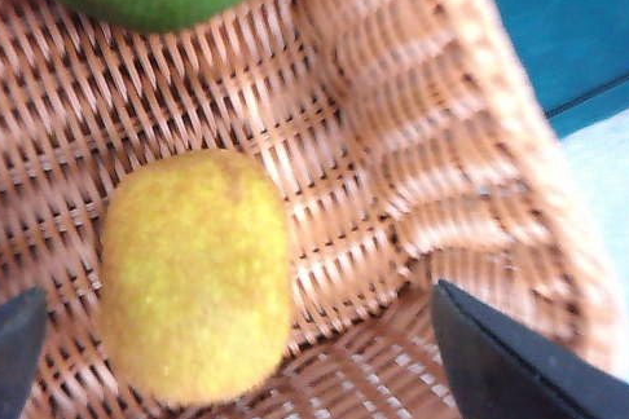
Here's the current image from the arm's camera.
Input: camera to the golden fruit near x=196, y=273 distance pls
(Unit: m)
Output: Estimated at 0.150m.
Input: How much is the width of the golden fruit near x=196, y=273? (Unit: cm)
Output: It's about 5.2cm across.
